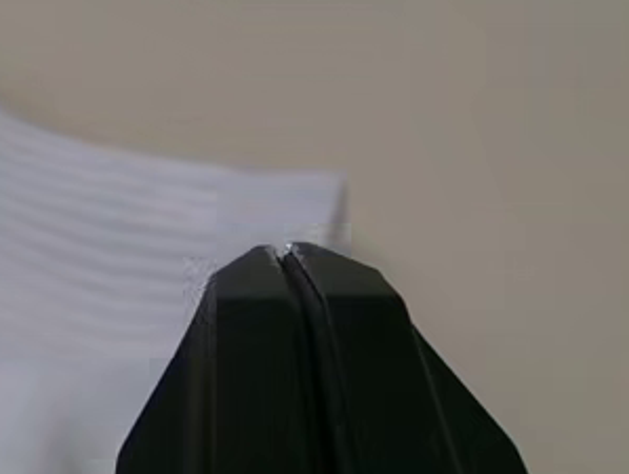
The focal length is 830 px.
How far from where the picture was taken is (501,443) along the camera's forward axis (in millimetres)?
68

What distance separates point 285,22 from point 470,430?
0.510ft

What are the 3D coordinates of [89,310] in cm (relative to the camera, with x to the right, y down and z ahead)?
(-4.1, 1.3, 14.6)

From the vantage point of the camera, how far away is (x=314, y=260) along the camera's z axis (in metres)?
0.08

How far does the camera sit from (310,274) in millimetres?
80

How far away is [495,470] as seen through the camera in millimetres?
65

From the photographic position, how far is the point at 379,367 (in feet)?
0.23

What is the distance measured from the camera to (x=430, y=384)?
0.228 ft

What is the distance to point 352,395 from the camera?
66 mm

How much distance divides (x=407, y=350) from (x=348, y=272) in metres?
0.01

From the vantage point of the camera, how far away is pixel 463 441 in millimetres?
67

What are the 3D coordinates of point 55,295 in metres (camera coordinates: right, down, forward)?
(-0.048, 0.011, 0.149)

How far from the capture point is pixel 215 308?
2.93 inches

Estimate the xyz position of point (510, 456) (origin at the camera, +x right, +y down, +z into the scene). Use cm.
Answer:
(1.5, 1.7, 6.7)
